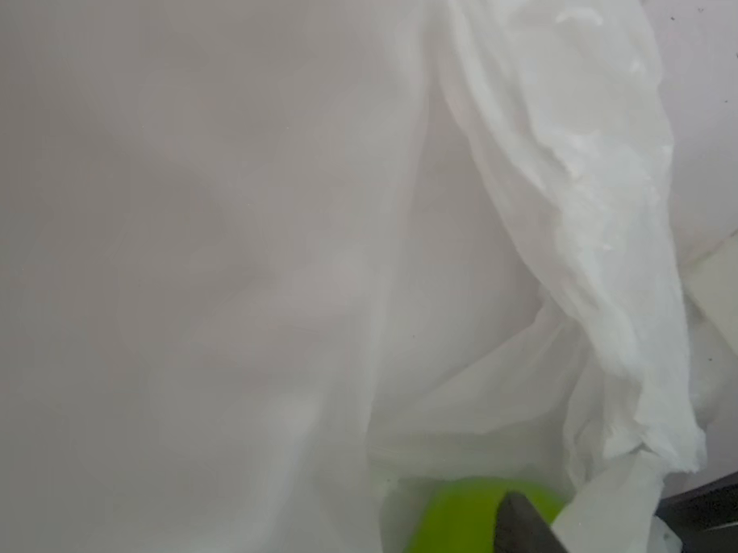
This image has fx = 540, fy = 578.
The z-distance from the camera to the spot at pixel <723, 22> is 32 cm.
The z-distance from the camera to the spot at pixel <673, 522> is 19 cm.
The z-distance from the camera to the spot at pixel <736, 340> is 14 cm.
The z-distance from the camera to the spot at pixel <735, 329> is 14 cm.
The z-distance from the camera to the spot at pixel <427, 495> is 20 cm.
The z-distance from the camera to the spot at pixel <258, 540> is 18 cm.
